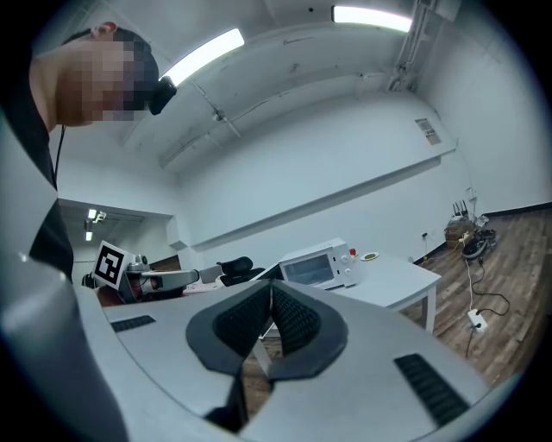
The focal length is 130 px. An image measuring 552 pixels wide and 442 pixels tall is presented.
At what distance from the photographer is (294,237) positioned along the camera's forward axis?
1.867 m

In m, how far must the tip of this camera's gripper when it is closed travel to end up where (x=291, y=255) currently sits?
0.862

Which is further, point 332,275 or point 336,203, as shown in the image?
point 336,203

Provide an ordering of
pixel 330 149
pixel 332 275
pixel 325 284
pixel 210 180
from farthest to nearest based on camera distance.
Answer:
pixel 210 180 → pixel 330 149 → pixel 332 275 → pixel 325 284

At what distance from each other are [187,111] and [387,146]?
3.130 metres

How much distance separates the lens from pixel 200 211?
2212mm

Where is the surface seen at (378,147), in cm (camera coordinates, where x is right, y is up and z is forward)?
(155.1, 103.8, 151.6)

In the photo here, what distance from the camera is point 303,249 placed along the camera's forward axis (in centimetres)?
95.9

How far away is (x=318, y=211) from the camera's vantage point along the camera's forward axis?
1.812 metres

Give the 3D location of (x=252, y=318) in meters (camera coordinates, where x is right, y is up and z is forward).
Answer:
(-0.016, -0.072, 0.078)

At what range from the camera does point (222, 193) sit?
6.922 ft

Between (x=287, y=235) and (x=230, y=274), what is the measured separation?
1.018 meters

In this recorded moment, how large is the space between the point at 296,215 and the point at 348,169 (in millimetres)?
998

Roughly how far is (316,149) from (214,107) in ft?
5.246

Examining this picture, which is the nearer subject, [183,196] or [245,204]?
[245,204]

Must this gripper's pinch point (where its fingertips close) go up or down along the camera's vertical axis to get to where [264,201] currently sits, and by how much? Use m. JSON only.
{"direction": "up", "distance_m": 0.271}

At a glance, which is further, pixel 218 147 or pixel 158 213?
pixel 218 147

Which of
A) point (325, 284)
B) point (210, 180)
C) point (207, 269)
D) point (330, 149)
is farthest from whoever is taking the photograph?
point (210, 180)

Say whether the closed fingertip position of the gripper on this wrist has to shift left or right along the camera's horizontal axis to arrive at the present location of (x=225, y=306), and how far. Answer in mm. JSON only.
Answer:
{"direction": "left", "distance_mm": 22}

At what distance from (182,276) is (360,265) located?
1076 mm

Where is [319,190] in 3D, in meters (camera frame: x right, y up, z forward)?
(0.610, 0.355, 1.706)

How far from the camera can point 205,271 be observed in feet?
6.414

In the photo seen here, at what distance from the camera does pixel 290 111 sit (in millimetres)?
1920

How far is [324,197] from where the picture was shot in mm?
1724

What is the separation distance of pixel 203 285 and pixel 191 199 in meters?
1.586

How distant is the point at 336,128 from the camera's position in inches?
66.81

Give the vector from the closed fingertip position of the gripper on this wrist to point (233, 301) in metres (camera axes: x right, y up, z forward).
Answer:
(-0.019, -0.001, -0.035)
